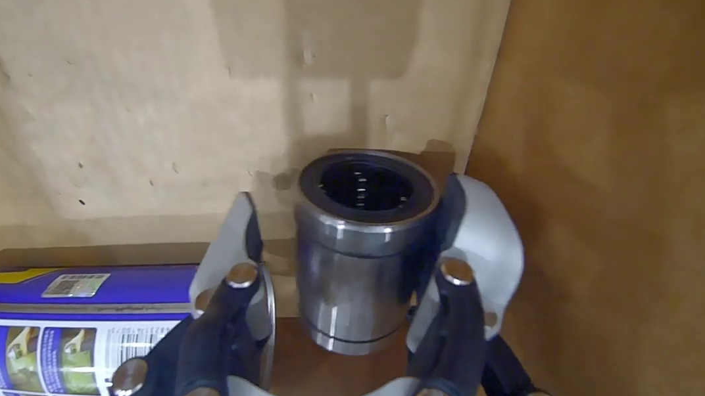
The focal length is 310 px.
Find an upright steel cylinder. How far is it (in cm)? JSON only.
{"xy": [355, 268], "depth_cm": 10.0}
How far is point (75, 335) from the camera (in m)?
0.122
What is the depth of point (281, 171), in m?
0.138
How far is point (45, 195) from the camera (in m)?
0.144
